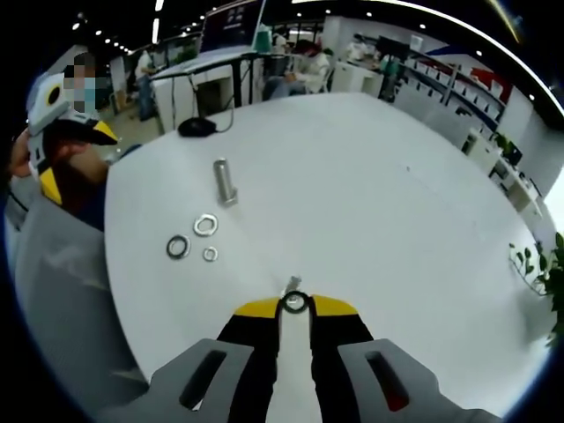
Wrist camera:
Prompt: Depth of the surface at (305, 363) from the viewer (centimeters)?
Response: 14.3

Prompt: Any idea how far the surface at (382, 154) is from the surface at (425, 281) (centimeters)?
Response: 30.8

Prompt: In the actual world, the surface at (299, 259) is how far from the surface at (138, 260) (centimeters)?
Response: 22.0

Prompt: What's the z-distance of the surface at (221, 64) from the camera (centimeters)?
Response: 38.0

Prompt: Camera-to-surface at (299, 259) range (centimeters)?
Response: 21.7

